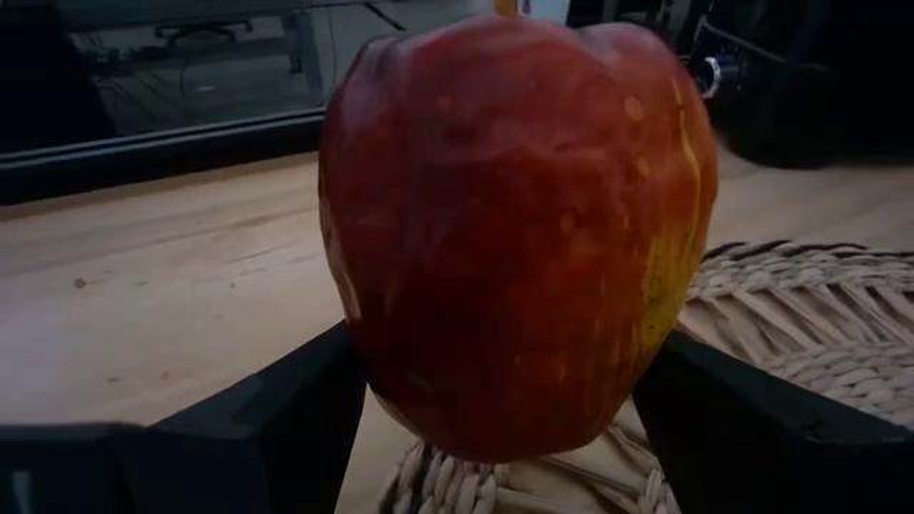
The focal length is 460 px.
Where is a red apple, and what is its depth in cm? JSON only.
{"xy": [516, 227], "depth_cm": 6.1}
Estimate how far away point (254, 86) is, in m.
2.494
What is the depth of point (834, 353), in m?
0.170
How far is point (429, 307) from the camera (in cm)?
6.7
